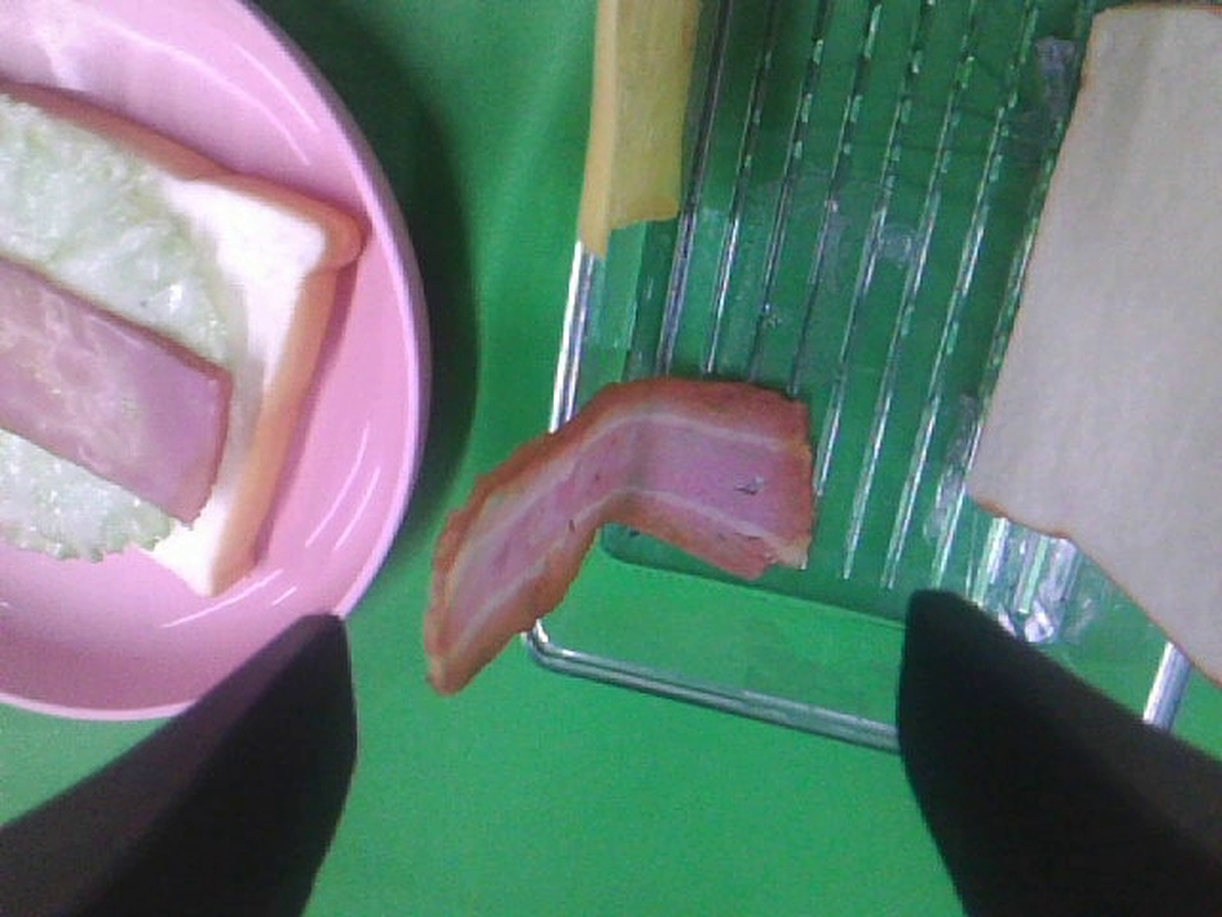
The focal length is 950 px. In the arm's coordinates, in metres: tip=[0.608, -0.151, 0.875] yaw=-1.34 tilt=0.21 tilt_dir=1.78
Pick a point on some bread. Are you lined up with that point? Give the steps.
Bread: at (1100, 440)
Where the gripper would land: (707, 380)
Offset right in the image: about 0.076 m
Offset up in the image: about 0.008 m (measured in the arm's xy plane; from this camera angle, the point appears below the landing spot)
Image right, in the arm's axes = (cos(yaw), sin(yaw)) = (cos(-1.34), sin(-1.34)) = (0.229, -0.973)
Image up, in the arm's axes = (-sin(yaw), cos(yaw)) = (0.973, 0.229)
Move = offset right * image right + offset up * image up = 0.076 * (0.229, -0.973) + 0.008 * (0.973, 0.229) = (0.025, -0.072) m
Goal = tip + move = (0.608, -0.151) + (0.025, -0.072) = (0.633, -0.223) m
Length of the move = sqrt(0.025^2 + (-0.072)^2) = 0.076 m
Lined up (within 0.02 m)? 0.076 >= 0.02, so no
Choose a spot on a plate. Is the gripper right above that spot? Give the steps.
Plate: at (104, 640)
Where the gripper would land: (707, 380)
Offset right in the image: about -0.167 m
Offset up in the image: about -0.086 m
Image right, in the arm's axes = (cos(yaw), sin(yaw)) = (cos(-1.34), sin(-1.34)) = (0.229, -0.973)
Image up, in the arm's axes = (-sin(yaw), cos(yaw)) = (0.973, 0.229)
Move = offset right * image right + offset up * image up = -0.167 * (0.229, -0.973) + (-0.086) * (0.973, 0.229) = (-0.122, 0.143) m
Goal = tip + move = (0.608, -0.151) + (-0.122, 0.143) = (0.486, -0.008) m
Length of the move = sqrt((-0.122)^2 + 0.143^2) = 0.188 m
Lined up (within 0.02 m)? 0.188 >= 0.02, so no
